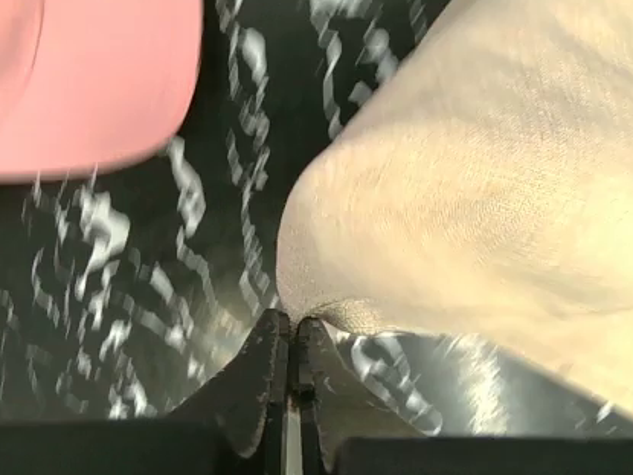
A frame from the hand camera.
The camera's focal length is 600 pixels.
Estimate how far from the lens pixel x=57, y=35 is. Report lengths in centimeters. Roughly 28.9 centimeters.
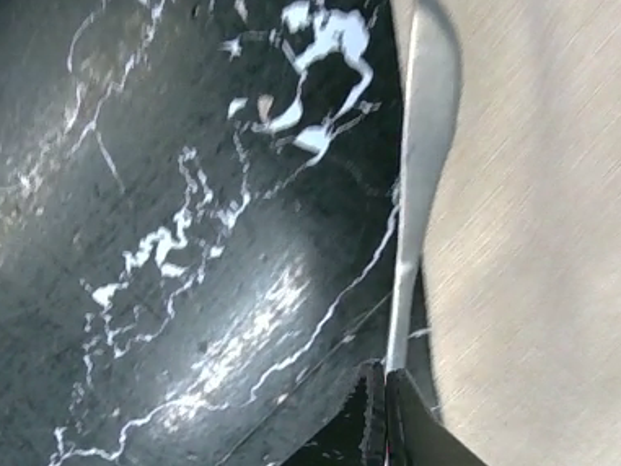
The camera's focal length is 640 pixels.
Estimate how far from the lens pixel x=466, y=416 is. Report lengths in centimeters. Roughly 19.6 centimeters.
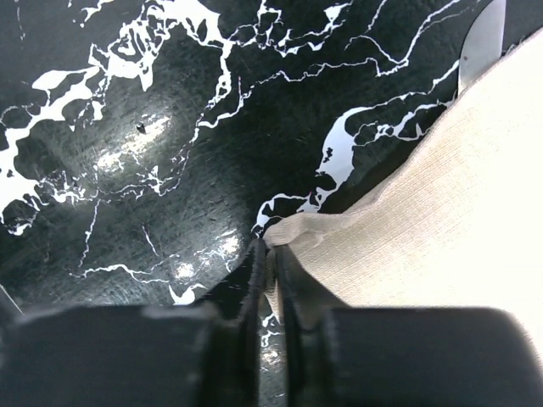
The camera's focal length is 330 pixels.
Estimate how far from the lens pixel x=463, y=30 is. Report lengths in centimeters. Roughly 12.9 centimeters.
